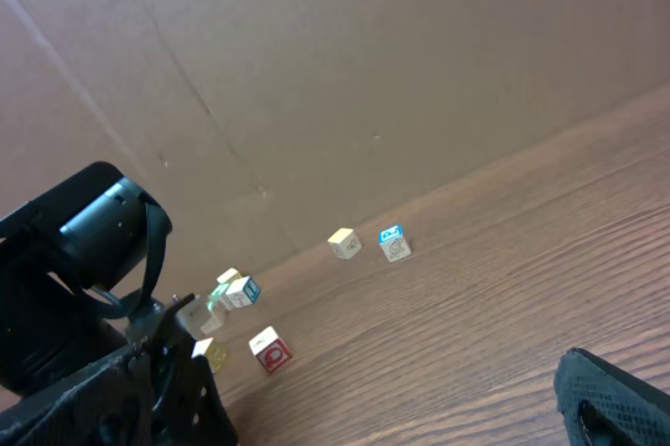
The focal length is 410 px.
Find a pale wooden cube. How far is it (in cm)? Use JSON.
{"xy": [394, 244], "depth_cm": 49.4}
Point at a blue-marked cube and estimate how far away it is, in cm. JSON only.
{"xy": [243, 294], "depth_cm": 57.2}
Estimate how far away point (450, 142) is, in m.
0.60
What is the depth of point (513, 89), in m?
0.58
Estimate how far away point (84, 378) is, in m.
0.07
